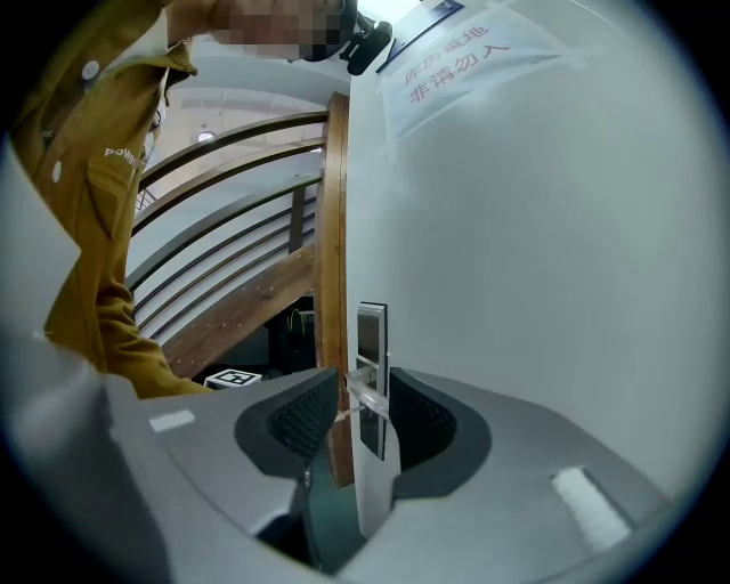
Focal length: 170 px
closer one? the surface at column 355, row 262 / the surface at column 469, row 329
The surface at column 469, row 329.
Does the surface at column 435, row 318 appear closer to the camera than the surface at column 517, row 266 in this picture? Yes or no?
No.
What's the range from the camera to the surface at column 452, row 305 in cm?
~16.2 centimetres.
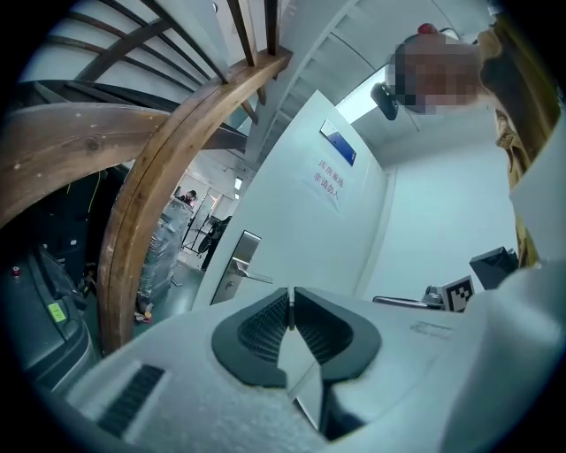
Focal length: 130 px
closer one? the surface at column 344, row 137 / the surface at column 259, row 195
The surface at column 259, row 195.
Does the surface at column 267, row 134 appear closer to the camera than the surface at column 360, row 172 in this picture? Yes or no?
No.
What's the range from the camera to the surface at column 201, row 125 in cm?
~40.5 centimetres.
